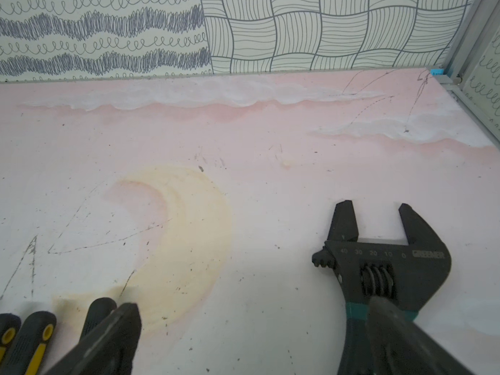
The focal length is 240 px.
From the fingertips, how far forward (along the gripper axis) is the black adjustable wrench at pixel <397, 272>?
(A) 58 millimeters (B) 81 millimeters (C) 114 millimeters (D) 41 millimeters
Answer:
A
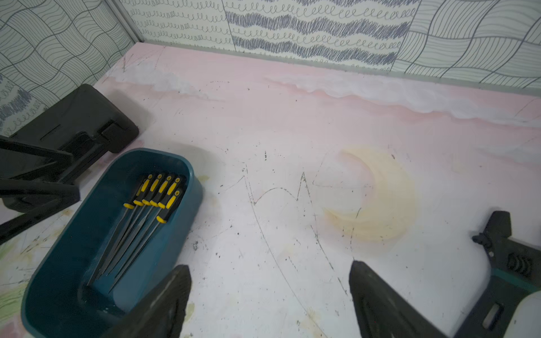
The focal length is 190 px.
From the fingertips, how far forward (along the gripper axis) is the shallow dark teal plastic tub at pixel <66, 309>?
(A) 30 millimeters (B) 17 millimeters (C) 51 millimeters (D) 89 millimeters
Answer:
D
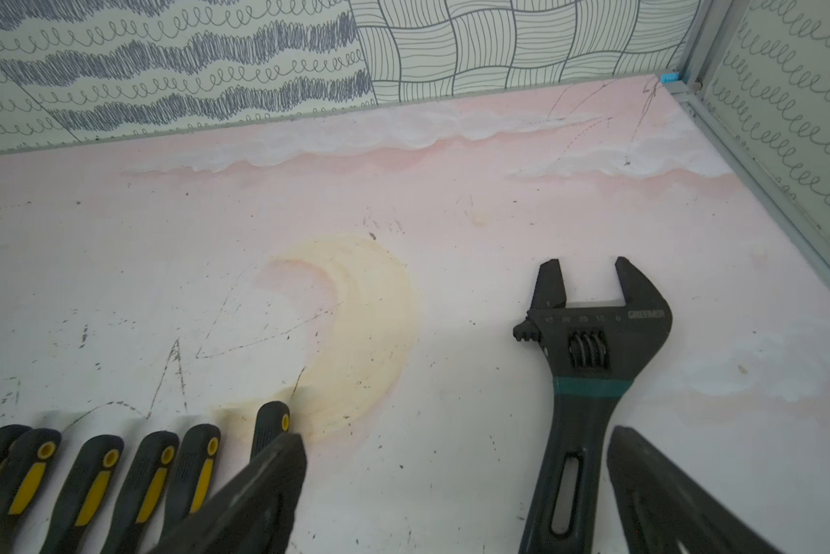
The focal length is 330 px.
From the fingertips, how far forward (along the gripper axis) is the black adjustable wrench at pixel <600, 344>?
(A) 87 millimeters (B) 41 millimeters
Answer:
A
